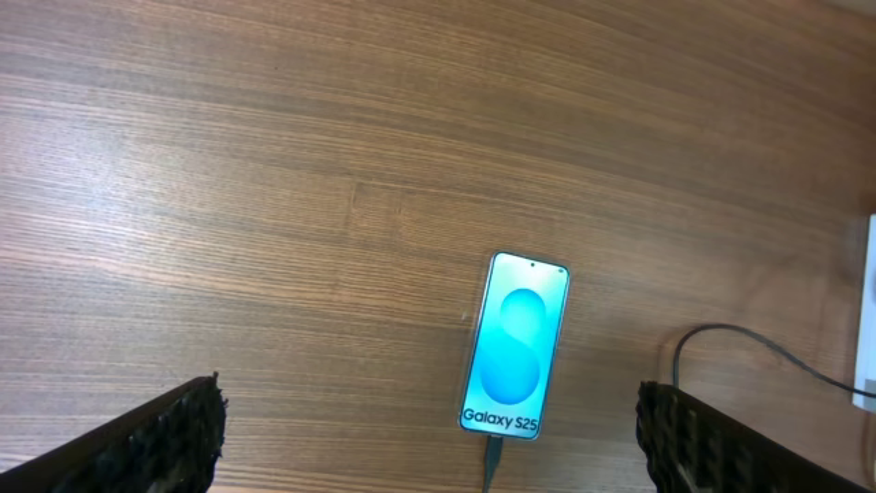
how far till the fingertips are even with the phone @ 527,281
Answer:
24.9 centimetres
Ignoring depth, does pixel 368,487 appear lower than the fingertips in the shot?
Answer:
Yes
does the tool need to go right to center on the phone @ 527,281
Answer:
Yes
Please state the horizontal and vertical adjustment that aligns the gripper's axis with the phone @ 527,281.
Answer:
Right by 7.4 centimetres and down by 11.5 centimetres
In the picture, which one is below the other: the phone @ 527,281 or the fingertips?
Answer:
The fingertips
